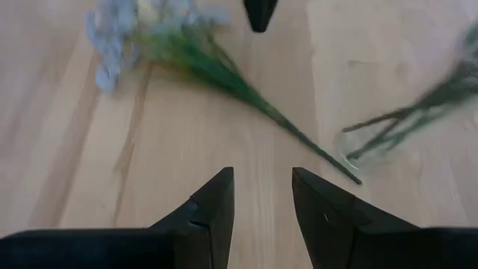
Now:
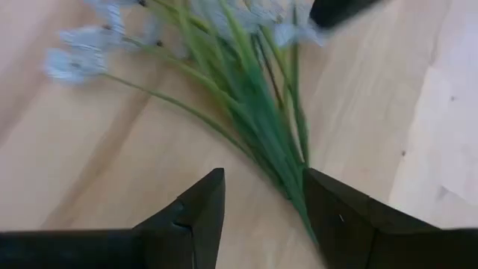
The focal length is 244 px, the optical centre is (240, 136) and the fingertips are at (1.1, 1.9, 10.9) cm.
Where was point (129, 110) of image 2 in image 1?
[137, 109]
